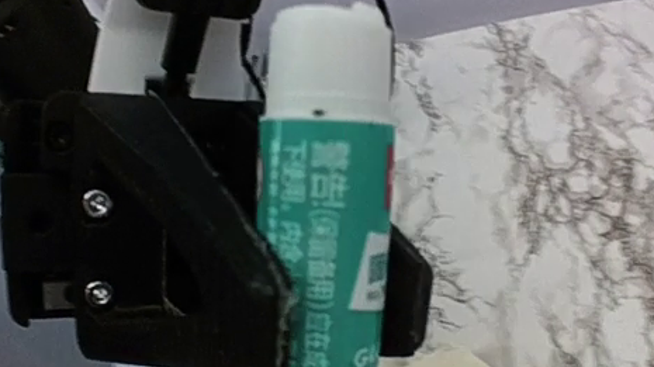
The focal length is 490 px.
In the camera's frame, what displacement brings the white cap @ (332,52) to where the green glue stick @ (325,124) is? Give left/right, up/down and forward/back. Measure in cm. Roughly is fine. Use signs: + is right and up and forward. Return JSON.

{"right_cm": 0, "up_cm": -1, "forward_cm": 0}

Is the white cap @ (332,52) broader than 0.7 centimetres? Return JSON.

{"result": true}

